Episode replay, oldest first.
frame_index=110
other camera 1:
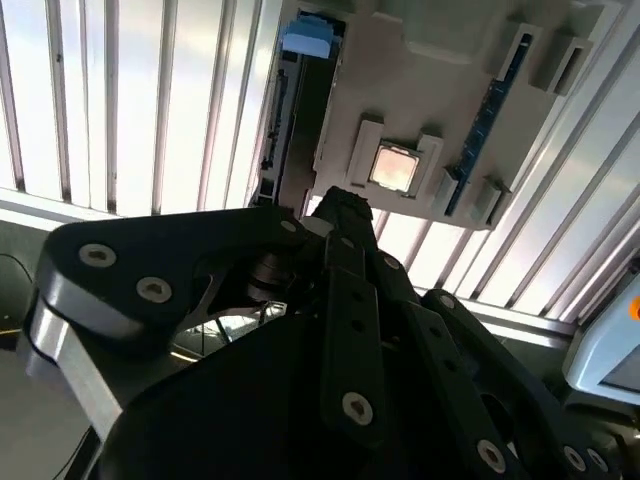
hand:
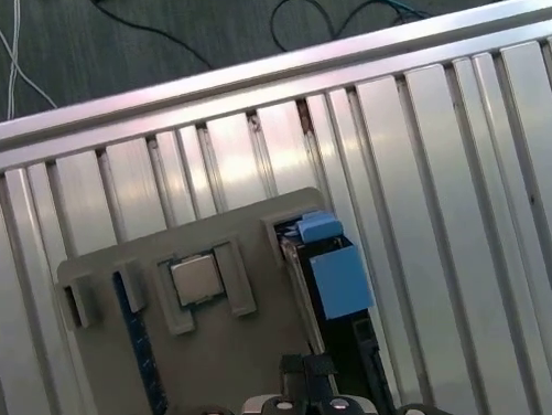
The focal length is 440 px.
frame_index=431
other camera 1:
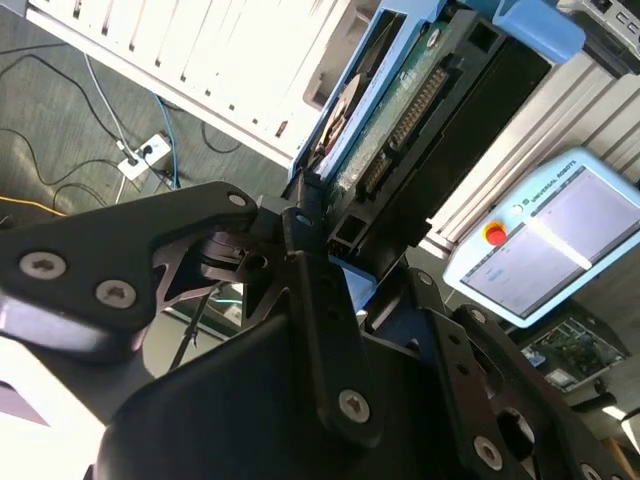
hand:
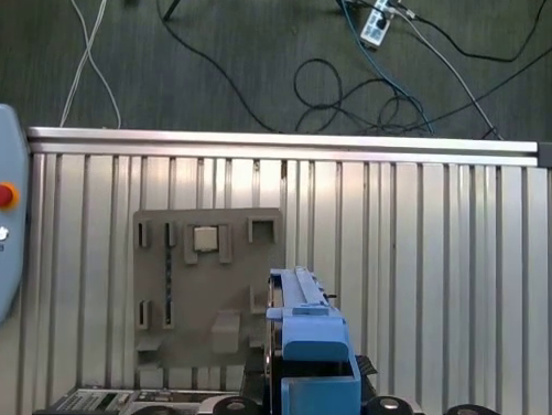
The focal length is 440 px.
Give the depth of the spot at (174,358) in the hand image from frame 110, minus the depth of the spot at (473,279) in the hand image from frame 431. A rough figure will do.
-31 cm.
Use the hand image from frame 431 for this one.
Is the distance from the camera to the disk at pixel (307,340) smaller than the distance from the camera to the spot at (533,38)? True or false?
True.
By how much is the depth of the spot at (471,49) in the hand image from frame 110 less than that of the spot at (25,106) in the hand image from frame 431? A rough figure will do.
111 cm.
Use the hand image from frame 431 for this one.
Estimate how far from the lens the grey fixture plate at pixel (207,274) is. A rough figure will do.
61 cm.
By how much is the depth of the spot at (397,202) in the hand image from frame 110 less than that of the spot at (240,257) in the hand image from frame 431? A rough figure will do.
27 cm.
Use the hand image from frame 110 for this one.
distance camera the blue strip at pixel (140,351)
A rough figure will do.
30 cm.
